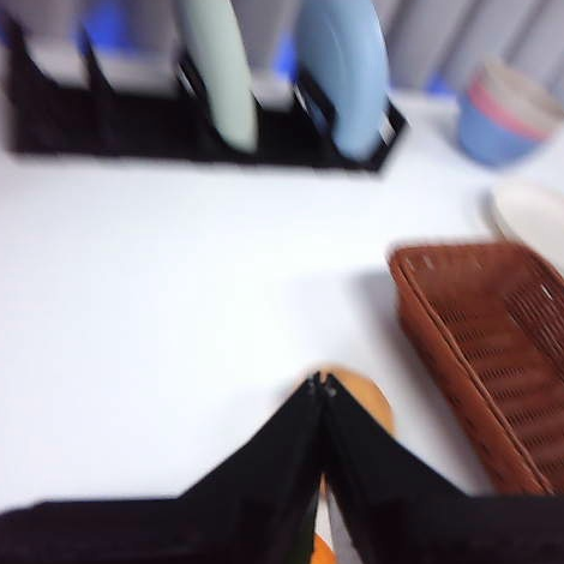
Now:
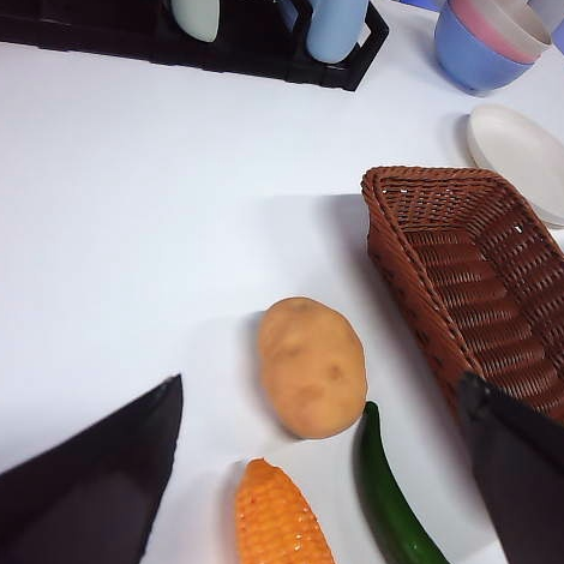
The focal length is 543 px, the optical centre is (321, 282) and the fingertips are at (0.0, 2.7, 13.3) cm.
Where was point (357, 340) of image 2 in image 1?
[385, 403]
